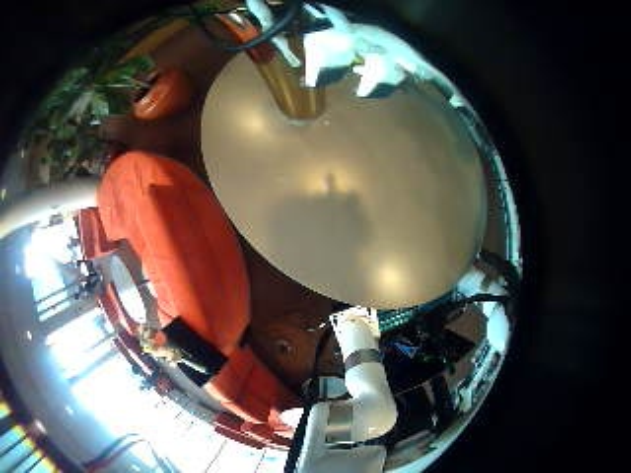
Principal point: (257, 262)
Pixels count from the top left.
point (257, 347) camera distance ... 1.473 metres
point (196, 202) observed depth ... 0.862 metres
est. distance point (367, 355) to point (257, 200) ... 0.418 metres
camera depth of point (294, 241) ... 0.301 metres
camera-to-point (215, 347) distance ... 0.725 metres
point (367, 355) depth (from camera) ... 0.234 metres
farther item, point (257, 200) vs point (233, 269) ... point (233, 269)
